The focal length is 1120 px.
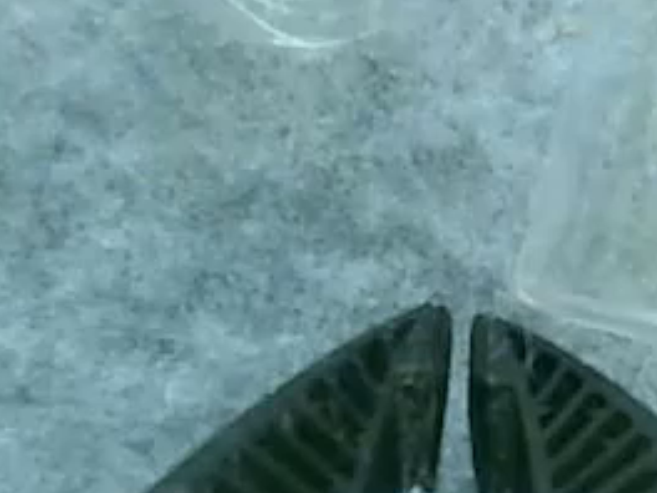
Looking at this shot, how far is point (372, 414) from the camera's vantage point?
4.44 inches

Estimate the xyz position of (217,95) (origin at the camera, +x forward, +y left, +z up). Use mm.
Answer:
(140, 13, 18)

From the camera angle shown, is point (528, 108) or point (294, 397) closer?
point (294, 397)

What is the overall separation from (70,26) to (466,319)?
0.060m

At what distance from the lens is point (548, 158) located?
133 millimetres

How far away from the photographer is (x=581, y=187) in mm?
133

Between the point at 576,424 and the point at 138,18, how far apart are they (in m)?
0.073

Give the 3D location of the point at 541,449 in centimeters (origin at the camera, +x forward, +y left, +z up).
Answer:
(10.5, -2.0, -1.9)

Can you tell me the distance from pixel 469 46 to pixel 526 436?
0.051 m

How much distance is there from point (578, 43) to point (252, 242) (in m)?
0.046

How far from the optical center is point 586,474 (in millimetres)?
101

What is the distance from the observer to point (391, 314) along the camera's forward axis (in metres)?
0.136

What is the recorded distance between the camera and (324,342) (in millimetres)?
138

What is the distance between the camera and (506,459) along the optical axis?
11.3cm

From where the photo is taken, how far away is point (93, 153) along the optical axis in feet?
0.466

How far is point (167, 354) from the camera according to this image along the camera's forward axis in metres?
0.140

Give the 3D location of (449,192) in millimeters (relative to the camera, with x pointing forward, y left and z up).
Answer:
(135, -14, 6)

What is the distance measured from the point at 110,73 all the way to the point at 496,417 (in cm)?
6.4

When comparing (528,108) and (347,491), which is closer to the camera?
(347,491)

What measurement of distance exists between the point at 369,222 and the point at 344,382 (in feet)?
0.086
